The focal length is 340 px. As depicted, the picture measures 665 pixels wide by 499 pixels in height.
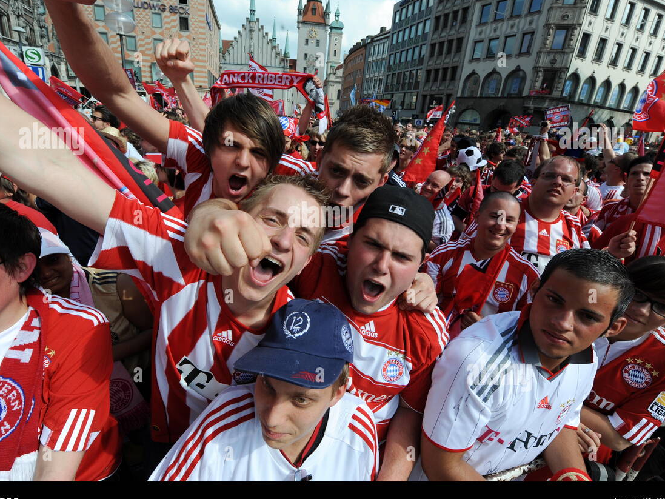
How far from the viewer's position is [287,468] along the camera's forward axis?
4.96ft

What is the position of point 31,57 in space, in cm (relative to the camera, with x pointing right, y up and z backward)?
(-650, 415, -713)

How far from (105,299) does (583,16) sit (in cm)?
4316

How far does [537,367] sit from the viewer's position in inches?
74.1

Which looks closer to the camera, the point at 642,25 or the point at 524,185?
the point at 524,185

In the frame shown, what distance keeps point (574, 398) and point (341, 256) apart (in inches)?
61.3

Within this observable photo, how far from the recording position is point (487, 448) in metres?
1.93

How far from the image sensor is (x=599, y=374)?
2402mm

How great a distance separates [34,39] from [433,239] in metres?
51.7

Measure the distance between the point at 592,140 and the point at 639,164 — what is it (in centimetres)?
422

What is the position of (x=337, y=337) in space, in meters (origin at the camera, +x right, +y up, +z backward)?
(0.02, -0.39, -1.55)

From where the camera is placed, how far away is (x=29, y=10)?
35322mm

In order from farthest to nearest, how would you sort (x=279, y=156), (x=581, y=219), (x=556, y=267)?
(x=581, y=219) → (x=279, y=156) → (x=556, y=267)

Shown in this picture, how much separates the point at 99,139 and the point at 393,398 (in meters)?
2.16

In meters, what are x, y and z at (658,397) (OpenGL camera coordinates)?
(2.04, -0.93, -2.23)

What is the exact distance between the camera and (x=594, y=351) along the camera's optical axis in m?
2.26

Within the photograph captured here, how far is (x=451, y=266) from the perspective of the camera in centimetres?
350

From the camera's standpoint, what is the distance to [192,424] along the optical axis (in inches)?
60.0

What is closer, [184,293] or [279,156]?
[184,293]

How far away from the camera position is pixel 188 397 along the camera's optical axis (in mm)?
1672

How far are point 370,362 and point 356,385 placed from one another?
0.18 metres

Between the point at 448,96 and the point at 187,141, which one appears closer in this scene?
the point at 187,141

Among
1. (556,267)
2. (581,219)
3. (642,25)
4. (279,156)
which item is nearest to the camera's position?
(556,267)
